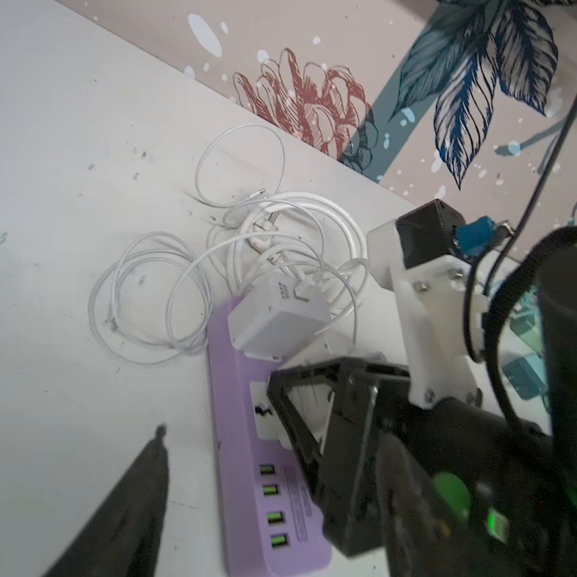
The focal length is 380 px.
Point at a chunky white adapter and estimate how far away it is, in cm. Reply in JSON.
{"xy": [274, 320], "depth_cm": 24.2}
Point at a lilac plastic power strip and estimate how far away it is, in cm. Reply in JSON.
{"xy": [278, 544], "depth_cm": 20.1}
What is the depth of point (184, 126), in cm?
47.1
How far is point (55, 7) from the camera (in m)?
0.507
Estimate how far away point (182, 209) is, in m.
0.375
